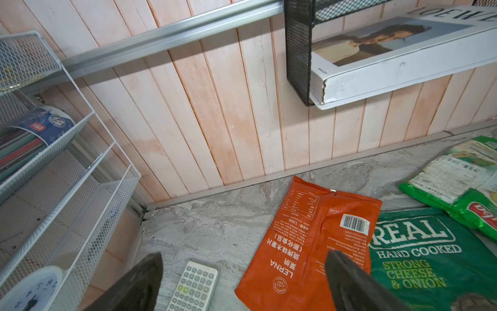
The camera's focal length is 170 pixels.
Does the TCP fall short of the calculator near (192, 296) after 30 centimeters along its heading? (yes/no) no
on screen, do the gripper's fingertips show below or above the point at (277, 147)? The gripper's fingertips appear below the point at (277, 147) in the frame.
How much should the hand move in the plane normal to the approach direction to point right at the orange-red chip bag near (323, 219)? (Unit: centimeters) In the tool frame, pointing the fingers straight at the orange-red chip bag near (323, 219) calls for a shift of 16.6 centimeters to the right and 18.3 centimeters down.
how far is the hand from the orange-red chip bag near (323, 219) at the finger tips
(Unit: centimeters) The distance from the fingertips to the orange-red chip bag near (323, 219) is 32.3 centimeters.
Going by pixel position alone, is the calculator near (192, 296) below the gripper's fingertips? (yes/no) Yes.
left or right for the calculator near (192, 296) In this image, the calculator near (192, 296) sits on the gripper's left.
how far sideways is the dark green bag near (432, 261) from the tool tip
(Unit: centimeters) The horizontal offset in the image from the tool tip to the dark green bag near (432, 261) is 31.0 centimeters to the right.
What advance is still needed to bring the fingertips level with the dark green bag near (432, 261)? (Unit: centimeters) Measured along the approach axis, the fingertips are short of the dark green bag near (432, 261) by 12.1 centimeters.
